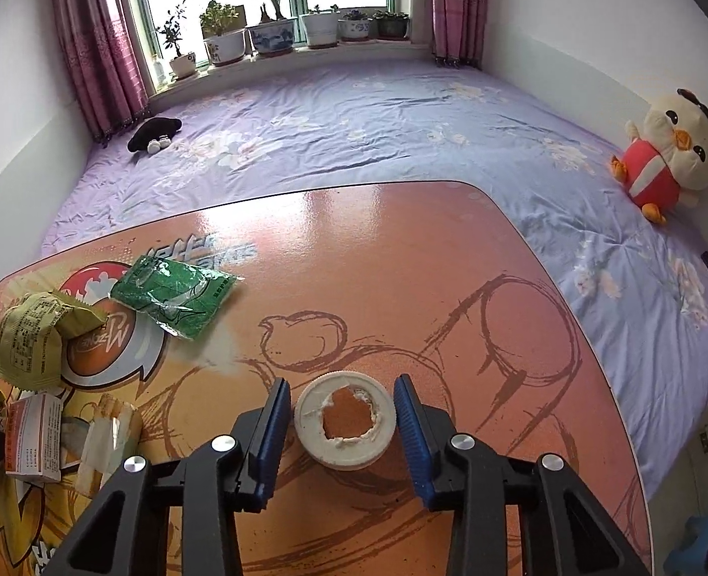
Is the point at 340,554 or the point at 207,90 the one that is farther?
the point at 207,90

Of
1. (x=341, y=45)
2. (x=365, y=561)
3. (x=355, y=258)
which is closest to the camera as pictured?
(x=365, y=561)

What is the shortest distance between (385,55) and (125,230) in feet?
5.577

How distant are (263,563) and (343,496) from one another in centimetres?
4.4

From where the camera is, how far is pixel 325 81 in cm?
119.3

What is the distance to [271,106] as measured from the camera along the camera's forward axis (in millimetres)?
1041

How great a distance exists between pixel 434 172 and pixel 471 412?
2.247 ft

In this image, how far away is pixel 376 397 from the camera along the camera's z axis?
112mm

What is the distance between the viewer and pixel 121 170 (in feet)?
2.801

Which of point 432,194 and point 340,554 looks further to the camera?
point 432,194

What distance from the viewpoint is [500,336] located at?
14.5cm

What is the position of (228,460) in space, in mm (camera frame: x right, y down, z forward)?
(-33, 45, 67)

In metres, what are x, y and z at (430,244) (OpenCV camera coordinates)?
(0.048, -0.028, 0.189)

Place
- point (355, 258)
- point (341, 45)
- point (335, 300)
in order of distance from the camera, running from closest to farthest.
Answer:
point (335, 300) < point (355, 258) < point (341, 45)

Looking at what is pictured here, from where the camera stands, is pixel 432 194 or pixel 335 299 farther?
pixel 432 194

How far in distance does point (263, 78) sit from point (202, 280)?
1.564 meters

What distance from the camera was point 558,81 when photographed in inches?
37.56

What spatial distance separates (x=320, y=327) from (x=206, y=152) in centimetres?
95.1

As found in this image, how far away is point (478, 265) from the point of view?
17.8cm

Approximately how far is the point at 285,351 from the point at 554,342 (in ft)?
0.465

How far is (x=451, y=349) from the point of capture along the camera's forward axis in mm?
140

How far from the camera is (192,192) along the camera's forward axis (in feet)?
2.305

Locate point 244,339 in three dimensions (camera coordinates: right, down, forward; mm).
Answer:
(-54, 25, 145)
